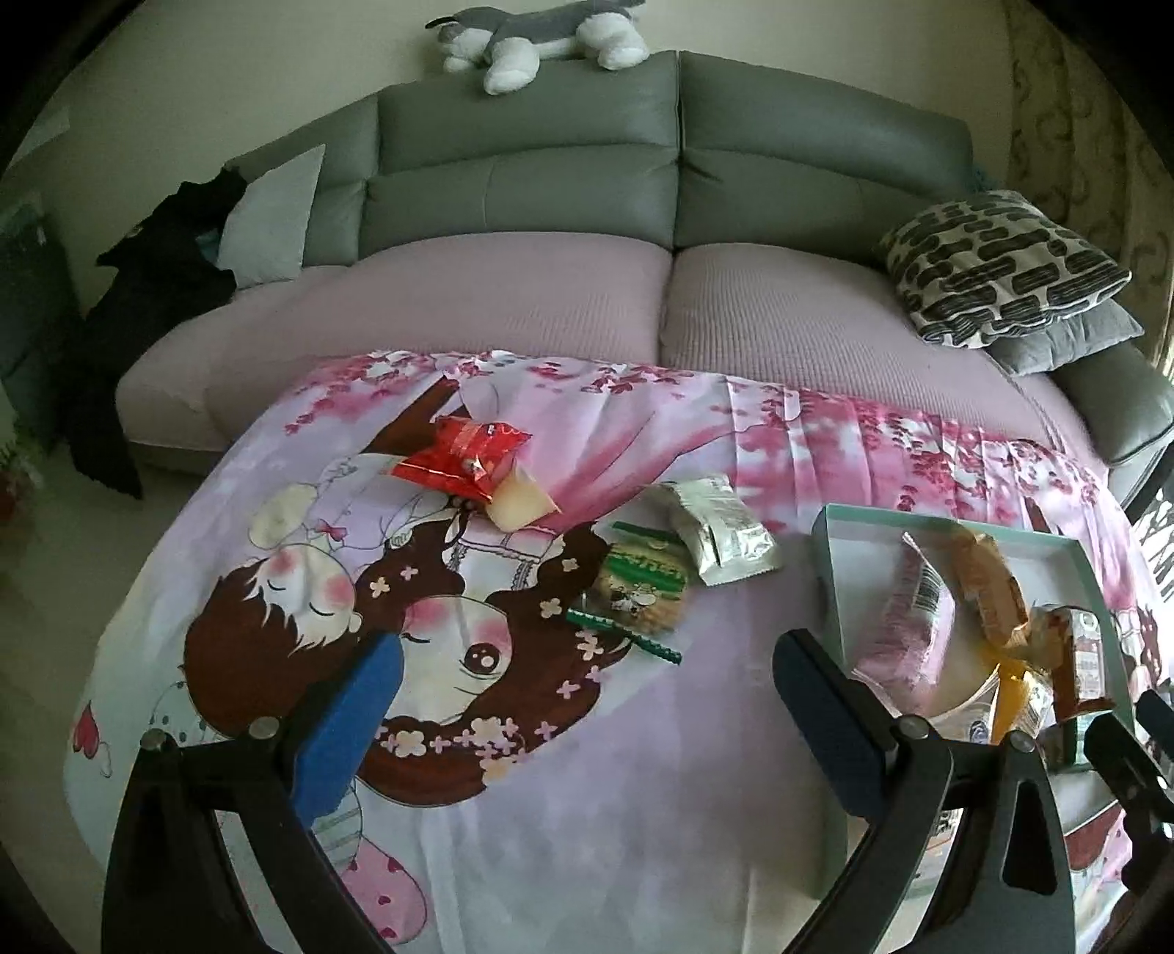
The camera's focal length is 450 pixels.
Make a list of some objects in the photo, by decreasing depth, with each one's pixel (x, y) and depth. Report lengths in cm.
- gray leather sofa: [691, 210], 78.9 cm
- beige snack piece: [518, 501], 27.5 cm
- red snack packet: [465, 457], 26.8 cm
- silver snack packet: [726, 541], 24.7 cm
- green snack packet: [639, 589], 23.5 cm
- pink snack packet: [905, 656], 16.9 cm

